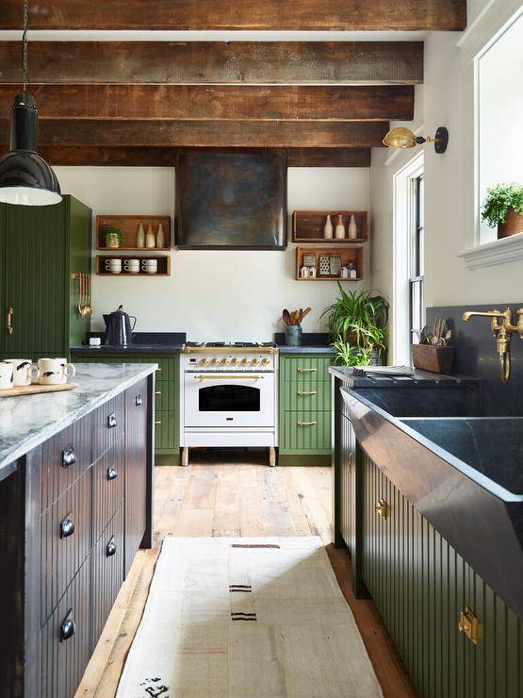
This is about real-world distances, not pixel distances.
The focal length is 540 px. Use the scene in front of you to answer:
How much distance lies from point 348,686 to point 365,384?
3.50 feet

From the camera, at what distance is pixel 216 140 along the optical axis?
4422 mm

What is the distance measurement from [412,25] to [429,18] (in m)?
0.09

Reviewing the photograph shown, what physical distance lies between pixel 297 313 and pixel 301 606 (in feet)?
10.2

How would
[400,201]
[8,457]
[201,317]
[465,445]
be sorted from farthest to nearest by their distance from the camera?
[201,317]
[400,201]
[465,445]
[8,457]

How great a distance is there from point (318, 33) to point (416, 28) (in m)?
0.66

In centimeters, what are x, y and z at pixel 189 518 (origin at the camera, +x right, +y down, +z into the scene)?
(-43, 102, 327)

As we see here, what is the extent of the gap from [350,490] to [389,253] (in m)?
2.47

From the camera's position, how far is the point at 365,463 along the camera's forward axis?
2.24 metres

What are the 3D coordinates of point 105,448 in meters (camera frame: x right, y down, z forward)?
(-0.54, 0.34, 1.87)

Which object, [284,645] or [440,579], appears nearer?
[440,579]

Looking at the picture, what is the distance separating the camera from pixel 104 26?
263cm

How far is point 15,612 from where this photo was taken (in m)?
1.09

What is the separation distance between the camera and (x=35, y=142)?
2.28 metres

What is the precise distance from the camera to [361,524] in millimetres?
2281

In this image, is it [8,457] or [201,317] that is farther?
[201,317]

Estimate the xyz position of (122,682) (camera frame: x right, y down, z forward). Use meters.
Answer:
(-0.44, 1.06, 1.71)

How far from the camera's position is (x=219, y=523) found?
3.16m

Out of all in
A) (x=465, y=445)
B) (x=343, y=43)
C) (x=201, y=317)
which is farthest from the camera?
(x=201, y=317)

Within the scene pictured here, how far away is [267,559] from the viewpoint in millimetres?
2654

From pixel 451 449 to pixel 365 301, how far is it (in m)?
3.07

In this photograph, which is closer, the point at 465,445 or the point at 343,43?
the point at 465,445

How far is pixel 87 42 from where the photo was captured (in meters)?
3.17
